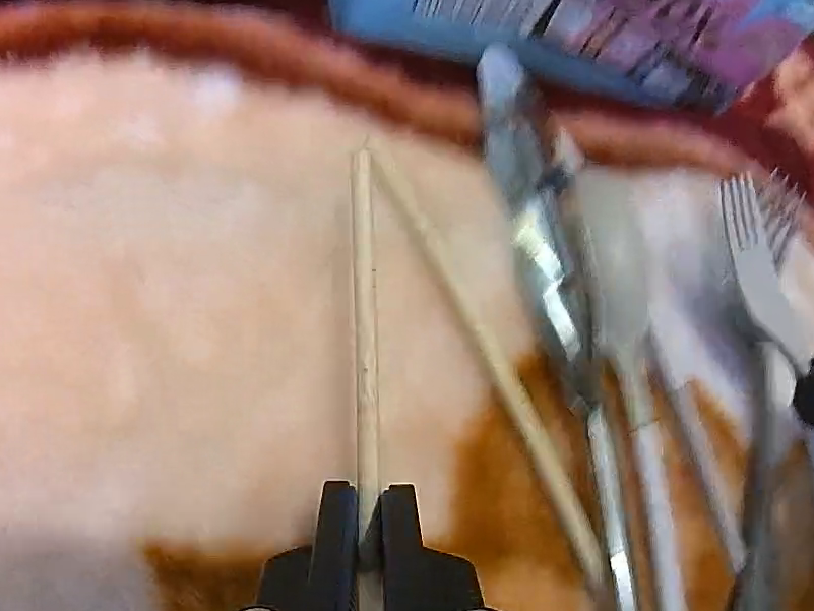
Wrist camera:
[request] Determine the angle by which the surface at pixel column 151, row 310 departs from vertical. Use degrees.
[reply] about 90 degrees
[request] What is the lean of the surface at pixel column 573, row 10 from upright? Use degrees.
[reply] about 2 degrees
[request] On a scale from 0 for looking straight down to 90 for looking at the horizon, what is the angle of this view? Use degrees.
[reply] about 30 degrees
